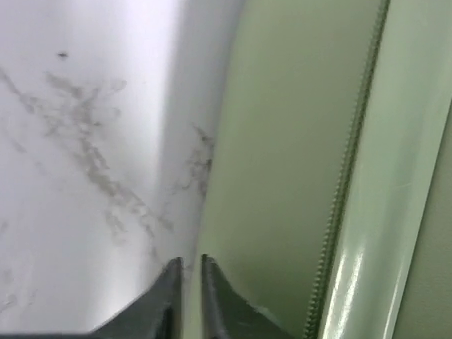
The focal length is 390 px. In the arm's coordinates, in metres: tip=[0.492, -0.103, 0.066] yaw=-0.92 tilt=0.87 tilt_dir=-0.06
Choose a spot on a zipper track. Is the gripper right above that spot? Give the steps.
Zipper track: at (326, 259)
Spot straight below the gripper: (127, 235)
Offset right in the picture ~ 0.016 m
Offset up in the picture ~ 0.013 m (measured in the arm's xy plane; from this camera angle, the point appears below the landing spot)
Picture right, in the arm's axes = (cos(yaw), sin(yaw)) = (cos(-0.92), sin(-0.92)) = (0.606, -0.796)
Picture up, in the arm's axes = (-sin(yaw), cos(yaw)) = (0.796, 0.606)
Move = offset right * picture right + offset up * picture up = 0.016 * (0.606, -0.796) + 0.013 * (0.796, 0.606) = (0.020, -0.005) m
New position = tip + move = (0.492, -0.103) + (0.020, -0.005) = (0.512, -0.108) m
Distance to move = sqrt(0.020**2 + (-0.005)**2) = 0.021 m
Lined up (within 0.02 m)? 0.021 >= 0.02, so no
